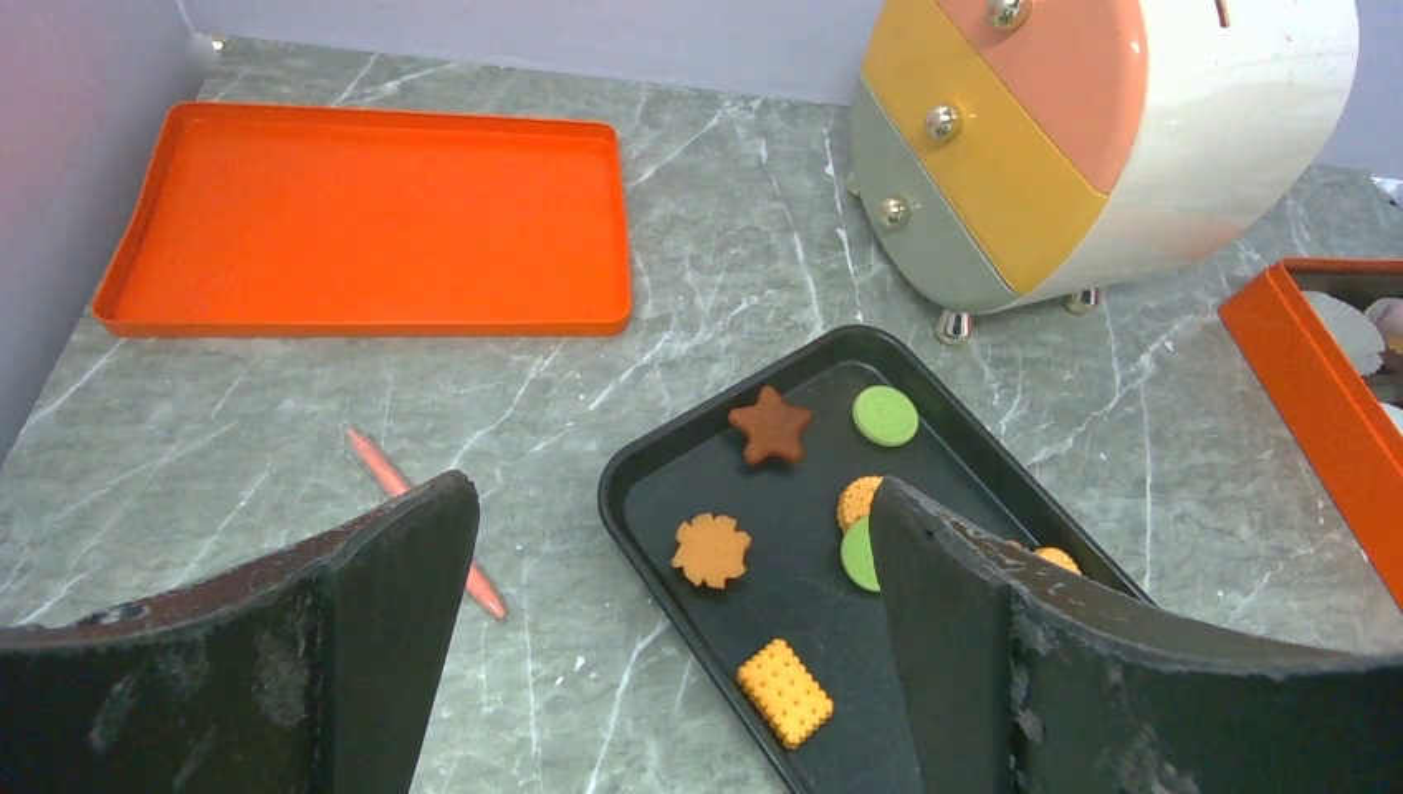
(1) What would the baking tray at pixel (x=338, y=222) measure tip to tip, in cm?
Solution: Approximately 32.4 centimetres.
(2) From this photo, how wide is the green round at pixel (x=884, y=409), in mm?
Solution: About 44 millimetres.
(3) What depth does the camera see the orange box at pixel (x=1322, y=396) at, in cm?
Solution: The camera is 51.0 centimetres from the orange box at pixel (x=1322, y=396).
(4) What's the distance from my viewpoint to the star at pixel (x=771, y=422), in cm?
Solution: About 44.5 centimetres from the camera.
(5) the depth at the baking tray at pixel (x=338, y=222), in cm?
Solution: It's about 49.5 centimetres away.
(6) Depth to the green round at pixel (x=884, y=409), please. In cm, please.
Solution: Around 47.5 centimetres.
